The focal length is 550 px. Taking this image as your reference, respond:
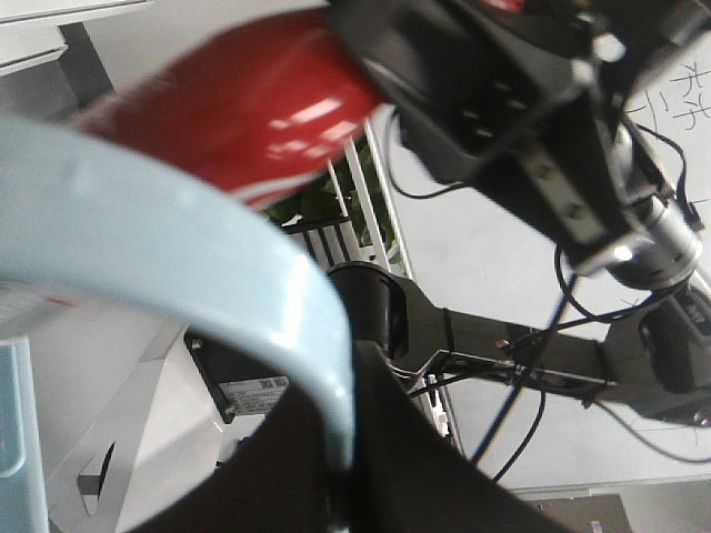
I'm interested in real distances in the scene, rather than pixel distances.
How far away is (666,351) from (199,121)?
16.14 inches

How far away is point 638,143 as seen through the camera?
0.974ft

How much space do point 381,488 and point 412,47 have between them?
173mm

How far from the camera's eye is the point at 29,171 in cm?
6.3

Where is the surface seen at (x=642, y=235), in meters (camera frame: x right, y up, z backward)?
(0.147, 0.002, -0.271)

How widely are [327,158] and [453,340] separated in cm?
32.9

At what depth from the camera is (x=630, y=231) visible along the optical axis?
0.839 feet

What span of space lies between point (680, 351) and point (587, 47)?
0.284 m

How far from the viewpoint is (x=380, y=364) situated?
3.96 inches

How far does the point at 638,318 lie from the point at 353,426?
16.97 inches

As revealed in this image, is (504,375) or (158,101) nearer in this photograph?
(158,101)

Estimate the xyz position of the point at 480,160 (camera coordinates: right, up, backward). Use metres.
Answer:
(0.055, 0.033, -0.223)

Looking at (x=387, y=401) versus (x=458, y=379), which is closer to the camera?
(x=387, y=401)

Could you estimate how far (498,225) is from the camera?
42.41 inches

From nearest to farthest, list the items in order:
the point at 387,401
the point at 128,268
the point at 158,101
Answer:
the point at 128,268 → the point at 387,401 → the point at 158,101

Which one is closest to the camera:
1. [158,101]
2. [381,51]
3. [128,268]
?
[128,268]

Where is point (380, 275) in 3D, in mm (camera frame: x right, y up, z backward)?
(29, -30, -463)

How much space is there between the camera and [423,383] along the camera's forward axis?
496 millimetres

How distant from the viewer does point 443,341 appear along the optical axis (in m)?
0.443

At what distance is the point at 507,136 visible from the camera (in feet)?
0.709

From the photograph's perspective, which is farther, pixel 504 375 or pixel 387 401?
pixel 504 375

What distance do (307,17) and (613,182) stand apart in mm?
154

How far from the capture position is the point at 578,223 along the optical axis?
259mm
